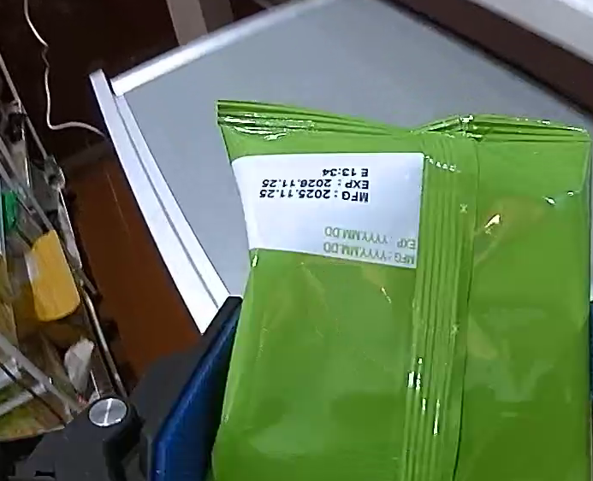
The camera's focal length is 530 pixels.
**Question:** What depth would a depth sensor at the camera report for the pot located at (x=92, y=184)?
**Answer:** not in the image

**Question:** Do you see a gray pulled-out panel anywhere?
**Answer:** yes

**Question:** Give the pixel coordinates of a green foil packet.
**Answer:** (x=400, y=346)

